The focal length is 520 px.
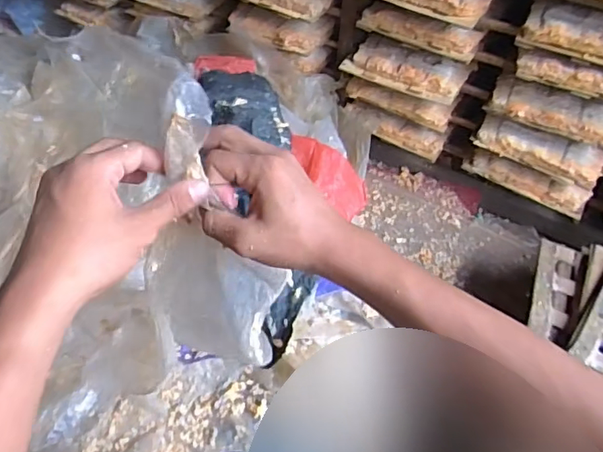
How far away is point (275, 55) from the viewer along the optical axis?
3.413 feet

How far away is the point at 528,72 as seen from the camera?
877mm

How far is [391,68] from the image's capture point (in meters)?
0.981

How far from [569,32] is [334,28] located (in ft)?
1.455

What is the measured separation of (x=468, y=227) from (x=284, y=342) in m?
0.479

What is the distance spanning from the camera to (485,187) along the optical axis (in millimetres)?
1144

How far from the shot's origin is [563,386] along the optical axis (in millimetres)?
325

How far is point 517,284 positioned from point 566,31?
47.7 centimetres

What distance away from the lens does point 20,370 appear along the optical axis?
9.92 inches

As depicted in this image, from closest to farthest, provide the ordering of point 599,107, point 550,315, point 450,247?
1. point 550,315
2. point 599,107
3. point 450,247

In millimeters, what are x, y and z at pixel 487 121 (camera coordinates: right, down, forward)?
(357, -208, 1011)

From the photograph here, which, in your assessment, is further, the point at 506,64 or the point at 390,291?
the point at 506,64

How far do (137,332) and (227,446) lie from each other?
389 mm

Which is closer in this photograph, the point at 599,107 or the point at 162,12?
the point at 599,107

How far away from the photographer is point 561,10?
2.849ft

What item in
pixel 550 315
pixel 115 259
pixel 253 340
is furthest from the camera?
pixel 550 315

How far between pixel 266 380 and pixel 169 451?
0.176m

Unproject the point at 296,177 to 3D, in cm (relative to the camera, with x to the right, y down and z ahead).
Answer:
(-0.5, -3.6, 37.0)

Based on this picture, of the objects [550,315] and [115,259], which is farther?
[550,315]

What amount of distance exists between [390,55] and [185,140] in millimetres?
766

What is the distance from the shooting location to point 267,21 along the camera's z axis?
41.28 inches

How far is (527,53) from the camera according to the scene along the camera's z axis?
877 millimetres

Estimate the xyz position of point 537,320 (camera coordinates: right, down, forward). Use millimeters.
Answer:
(355, 136, 847)
